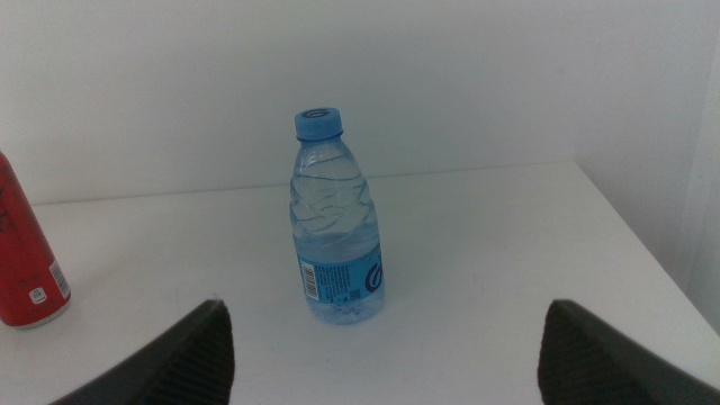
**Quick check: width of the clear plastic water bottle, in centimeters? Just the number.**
6.1

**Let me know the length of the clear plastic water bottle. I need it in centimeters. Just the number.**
16.0

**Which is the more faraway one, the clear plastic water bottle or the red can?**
red can

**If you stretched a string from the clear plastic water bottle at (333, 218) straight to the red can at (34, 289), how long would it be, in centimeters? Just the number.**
27.3

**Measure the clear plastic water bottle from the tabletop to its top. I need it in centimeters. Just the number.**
15.8

